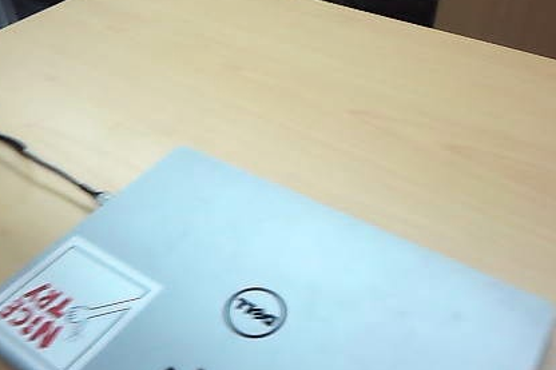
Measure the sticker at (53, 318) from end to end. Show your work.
Actual size ≈ 9.0 cm
Endpoints: (15, 354), (116, 261)
Size in the image = √((116 - 15)² + (354 - 261)²) = 137 px
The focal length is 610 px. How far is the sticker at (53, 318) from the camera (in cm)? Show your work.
Distance from the camera = focal length · actual size / size in the image = 610 · 9.0 / 137 = 40.1 cm
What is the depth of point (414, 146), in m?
0.57
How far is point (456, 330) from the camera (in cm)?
38.5
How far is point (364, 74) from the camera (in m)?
0.68
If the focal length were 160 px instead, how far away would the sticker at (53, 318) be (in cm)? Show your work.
Distance from the camera = focal length · actual size / size in the image = 160 · 9.0 / 137 = 10.5 cm
